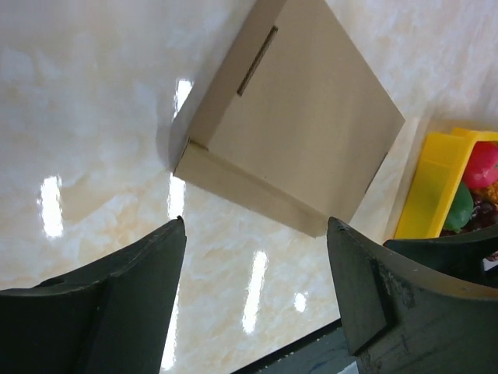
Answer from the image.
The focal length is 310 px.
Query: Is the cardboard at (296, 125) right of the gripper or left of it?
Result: Right
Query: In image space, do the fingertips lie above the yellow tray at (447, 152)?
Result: No
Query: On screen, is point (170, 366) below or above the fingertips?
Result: Below
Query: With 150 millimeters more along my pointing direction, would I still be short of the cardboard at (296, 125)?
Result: No
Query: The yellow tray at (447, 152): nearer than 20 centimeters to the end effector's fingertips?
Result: No
